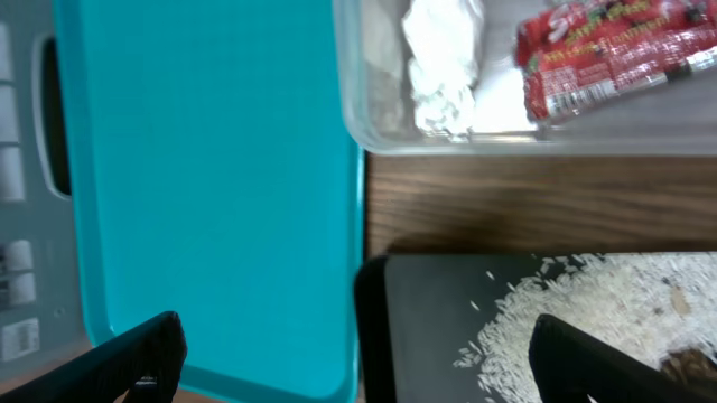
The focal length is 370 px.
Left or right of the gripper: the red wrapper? Confirmed: right.
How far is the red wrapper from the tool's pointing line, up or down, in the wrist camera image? 65 mm up in the tool frame.
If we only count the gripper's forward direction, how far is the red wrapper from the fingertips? 137 mm forward.
